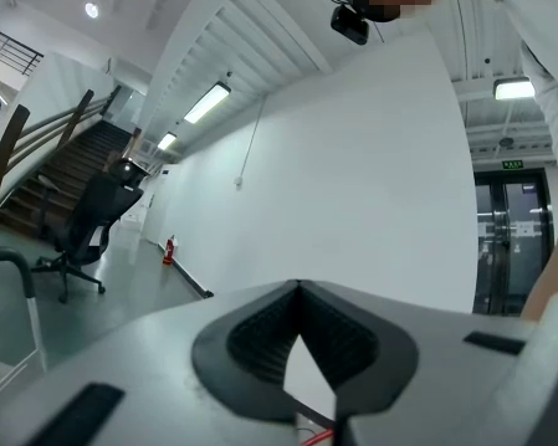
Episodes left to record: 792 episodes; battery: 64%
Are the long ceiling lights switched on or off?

The long ceiling lights are switched on.

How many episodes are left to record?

792 episodes

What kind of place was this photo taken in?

A large indoor room with stairs

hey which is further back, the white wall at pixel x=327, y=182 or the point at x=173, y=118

point at x=173, y=118

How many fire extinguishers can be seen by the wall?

One

